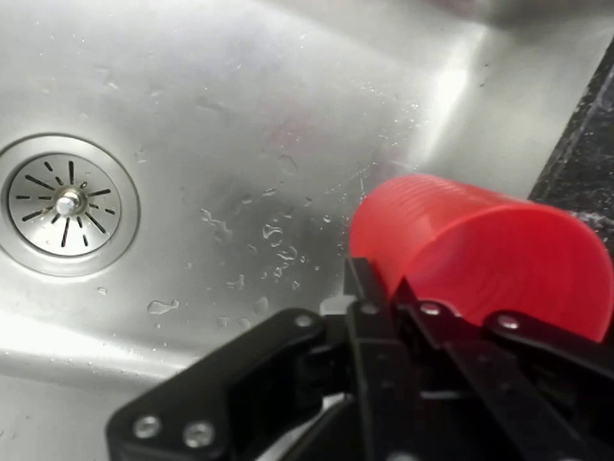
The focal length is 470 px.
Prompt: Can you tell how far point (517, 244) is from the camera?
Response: around 0.187 metres

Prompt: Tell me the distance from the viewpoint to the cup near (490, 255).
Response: around 0.201 metres

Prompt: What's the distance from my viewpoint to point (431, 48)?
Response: around 0.366 metres

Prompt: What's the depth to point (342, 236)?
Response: around 0.422 metres

